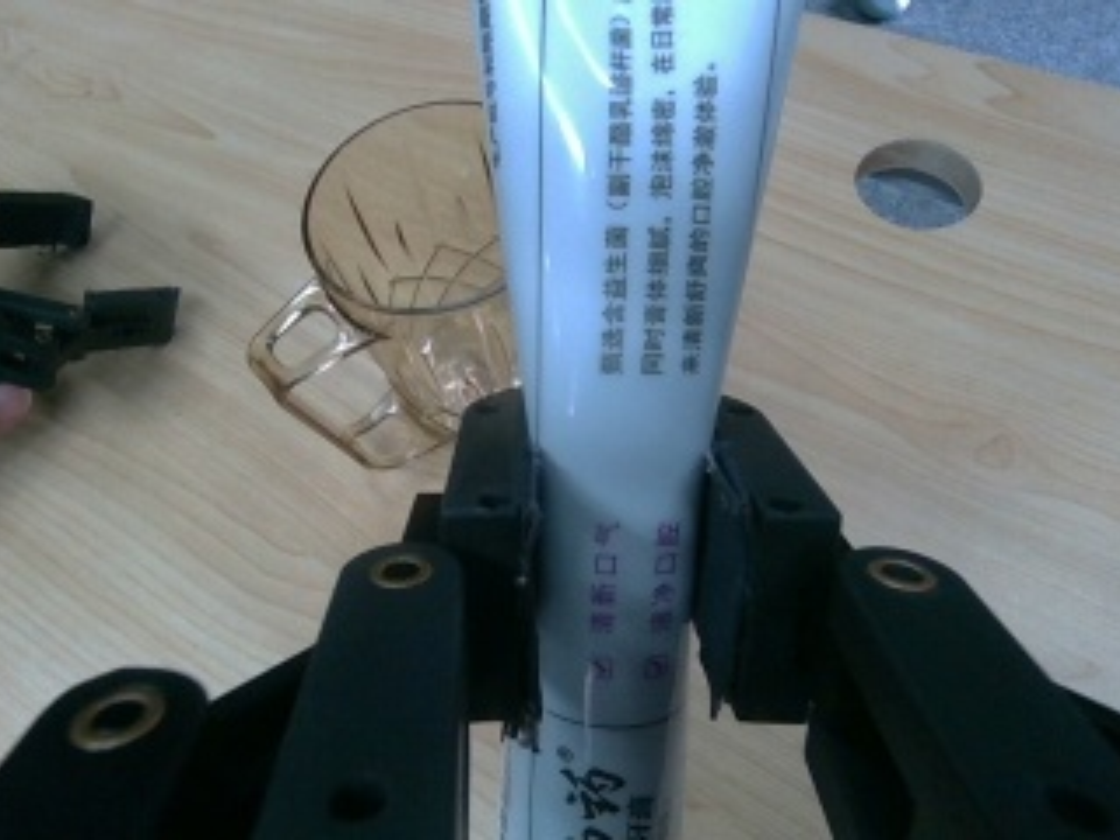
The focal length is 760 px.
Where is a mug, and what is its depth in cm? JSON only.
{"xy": [365, 218], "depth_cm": 25.1}
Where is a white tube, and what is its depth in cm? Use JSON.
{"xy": [631, 82], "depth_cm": 7.1}
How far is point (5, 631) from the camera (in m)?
0.279
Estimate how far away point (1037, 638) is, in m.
0.235
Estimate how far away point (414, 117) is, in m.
0.233
